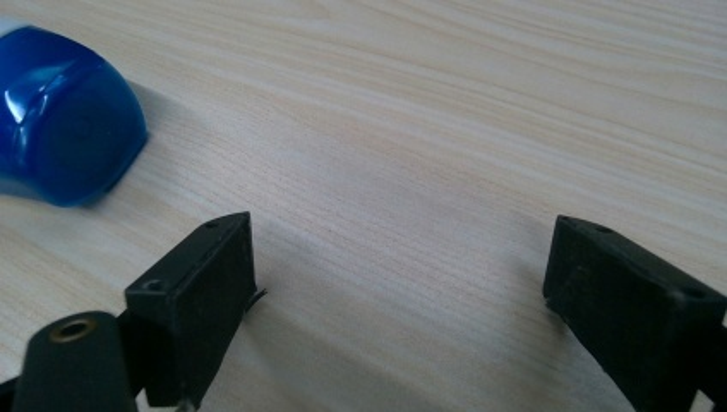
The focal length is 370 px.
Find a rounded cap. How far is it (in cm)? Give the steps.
Pixel: (60, 121)
Edges: (73, 40), (73, 205)
Apparent size = 205 - 40 = 165 px
Real size ≈ 4.7 cm
Distance from the camera = focal length * real size / apparent size = 370 * 4.7 / 165 = 10.5 cm
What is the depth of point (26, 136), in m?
0.091
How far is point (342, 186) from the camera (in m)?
0.118
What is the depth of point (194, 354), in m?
0.063
